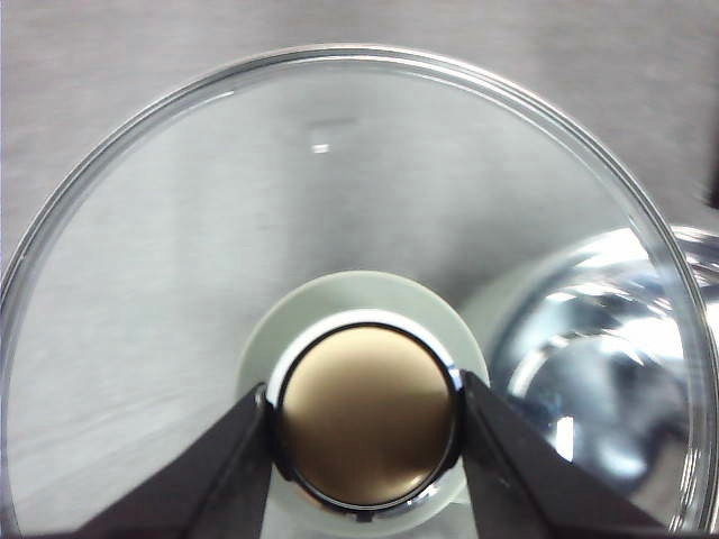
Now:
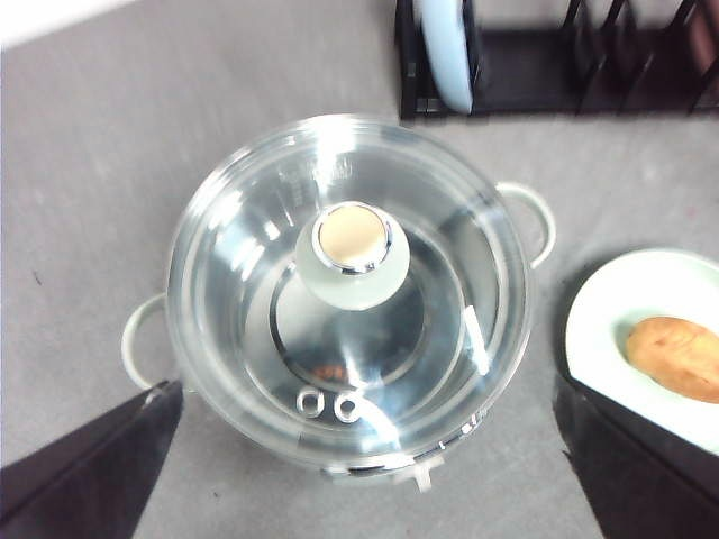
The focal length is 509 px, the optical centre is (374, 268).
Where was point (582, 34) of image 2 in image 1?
out of view
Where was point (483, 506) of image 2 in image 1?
out of view
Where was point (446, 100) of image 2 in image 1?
out of view
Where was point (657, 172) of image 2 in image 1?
out of view
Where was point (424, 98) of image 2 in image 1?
out of view
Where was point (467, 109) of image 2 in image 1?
out of view
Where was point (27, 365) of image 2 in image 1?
[225, 319]
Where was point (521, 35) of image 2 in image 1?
out of view
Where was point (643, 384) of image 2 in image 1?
out of view
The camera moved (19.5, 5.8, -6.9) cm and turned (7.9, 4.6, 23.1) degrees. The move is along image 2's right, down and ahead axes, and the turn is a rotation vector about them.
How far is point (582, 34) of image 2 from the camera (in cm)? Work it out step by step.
Same point in image 1: out of view, so can't triangulate
Depth ≈ 54.9 cm
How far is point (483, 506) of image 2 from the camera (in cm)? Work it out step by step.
Same point in image 1: out of view, so can't triangulate
Depth ≈ 42.3 cm
